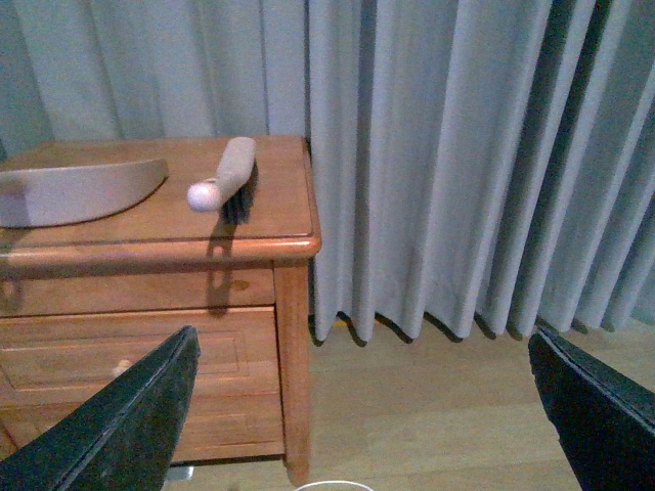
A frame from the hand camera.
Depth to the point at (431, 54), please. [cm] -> About 72.1 cm from the camera.
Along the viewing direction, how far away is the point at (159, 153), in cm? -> 69.0 cm or so.
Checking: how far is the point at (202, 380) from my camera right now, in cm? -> It's 54.2 cm away.
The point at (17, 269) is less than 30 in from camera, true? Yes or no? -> yes
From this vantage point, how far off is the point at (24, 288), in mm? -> Depth: 441 mm.
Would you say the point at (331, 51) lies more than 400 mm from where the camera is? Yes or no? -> yes
